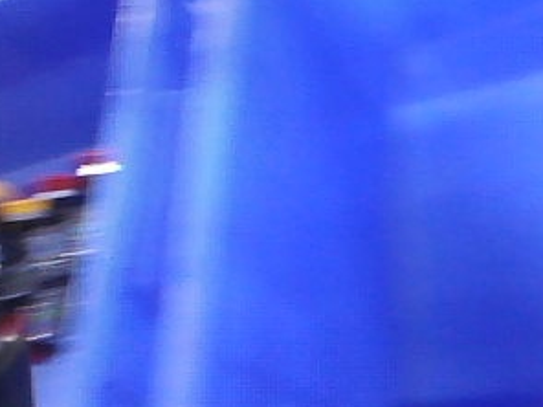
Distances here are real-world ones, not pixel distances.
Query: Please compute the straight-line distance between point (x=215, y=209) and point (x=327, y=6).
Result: 17.6 cm
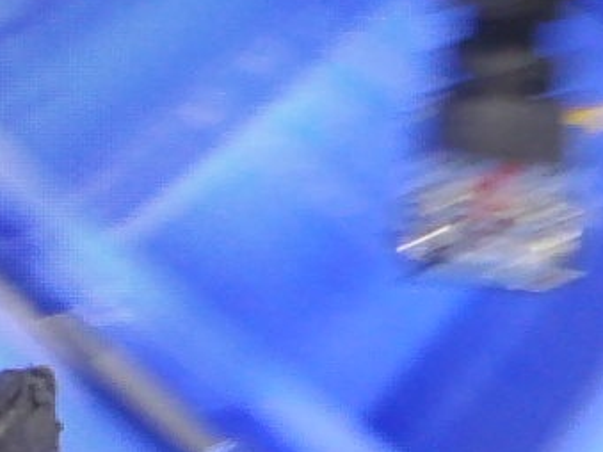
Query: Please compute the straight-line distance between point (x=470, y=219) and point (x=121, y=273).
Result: 15.3 cm
